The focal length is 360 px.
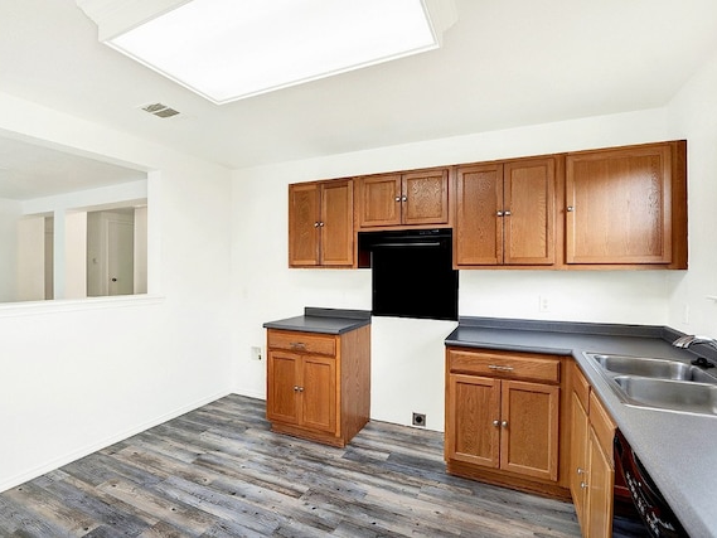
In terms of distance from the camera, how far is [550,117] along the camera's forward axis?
8.59ft

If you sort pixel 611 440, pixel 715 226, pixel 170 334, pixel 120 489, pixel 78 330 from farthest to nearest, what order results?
1. pixel 170 334
2. pixel 78 330
3. pixel 120 489
4. pixel 715 226
5. pixel 611 440

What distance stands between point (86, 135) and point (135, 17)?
174cm

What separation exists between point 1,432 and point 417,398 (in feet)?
9.63

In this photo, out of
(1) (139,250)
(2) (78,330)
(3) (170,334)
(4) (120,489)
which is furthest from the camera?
(1) (139,250)

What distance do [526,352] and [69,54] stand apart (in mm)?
2994

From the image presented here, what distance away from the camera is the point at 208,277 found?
3836mm

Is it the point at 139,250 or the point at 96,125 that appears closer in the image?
the point at 96,125

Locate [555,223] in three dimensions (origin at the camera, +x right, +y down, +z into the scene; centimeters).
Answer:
(130, -30, 238)

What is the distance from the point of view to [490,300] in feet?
9.42

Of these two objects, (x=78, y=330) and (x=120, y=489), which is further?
(x=78, y=330)

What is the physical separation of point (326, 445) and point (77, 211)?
17.1 ft

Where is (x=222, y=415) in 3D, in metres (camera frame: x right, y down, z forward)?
(-1.31, 1.40, 3.48)

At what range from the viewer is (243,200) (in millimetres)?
4017

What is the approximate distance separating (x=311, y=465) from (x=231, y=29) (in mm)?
2669

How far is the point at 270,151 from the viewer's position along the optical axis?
3.42 meters

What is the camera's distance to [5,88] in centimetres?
222

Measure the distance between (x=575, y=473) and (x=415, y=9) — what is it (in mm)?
2401

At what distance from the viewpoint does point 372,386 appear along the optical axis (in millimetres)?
3322

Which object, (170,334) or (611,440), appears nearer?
(611,440)

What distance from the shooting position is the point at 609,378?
163 centimetres

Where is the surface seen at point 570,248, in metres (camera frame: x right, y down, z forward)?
(1.37, -0.13, 2.34)

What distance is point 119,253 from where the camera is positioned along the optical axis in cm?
729
